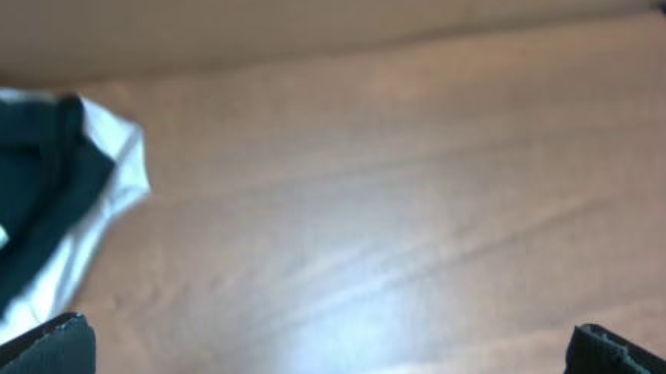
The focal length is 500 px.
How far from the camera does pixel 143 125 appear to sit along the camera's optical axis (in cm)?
55.1

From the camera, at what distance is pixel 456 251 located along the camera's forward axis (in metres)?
0.530

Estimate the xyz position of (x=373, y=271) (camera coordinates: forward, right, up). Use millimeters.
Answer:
(512, 41, -86)

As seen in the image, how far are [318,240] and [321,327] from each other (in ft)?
0.287

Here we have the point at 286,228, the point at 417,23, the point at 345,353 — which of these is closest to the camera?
the point at 345,353

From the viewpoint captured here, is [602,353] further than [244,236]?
No

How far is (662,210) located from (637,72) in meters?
0.202

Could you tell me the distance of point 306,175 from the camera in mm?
548

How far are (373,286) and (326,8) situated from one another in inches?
11.94

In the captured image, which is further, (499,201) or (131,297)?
(499,201)

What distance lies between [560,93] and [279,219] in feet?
1.297

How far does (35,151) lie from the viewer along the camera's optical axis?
1.313 feet

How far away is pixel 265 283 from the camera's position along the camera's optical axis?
496mm

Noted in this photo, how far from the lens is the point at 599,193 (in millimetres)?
575

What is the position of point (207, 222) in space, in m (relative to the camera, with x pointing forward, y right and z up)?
(0.515, -0.130, -0.037)

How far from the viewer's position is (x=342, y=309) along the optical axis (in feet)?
1.623

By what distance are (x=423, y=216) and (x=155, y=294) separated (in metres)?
0.286

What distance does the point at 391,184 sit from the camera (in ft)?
1.815

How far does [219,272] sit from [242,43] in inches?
10.13

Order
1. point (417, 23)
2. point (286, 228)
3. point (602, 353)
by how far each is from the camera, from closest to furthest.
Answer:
point (602, 353)
point (286, 228)
point (417, 23)

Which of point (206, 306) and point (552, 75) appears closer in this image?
point (206, 306)

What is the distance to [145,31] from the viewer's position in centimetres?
50.0

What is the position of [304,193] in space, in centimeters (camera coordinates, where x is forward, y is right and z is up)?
(53.9, -3.1, -0.7)
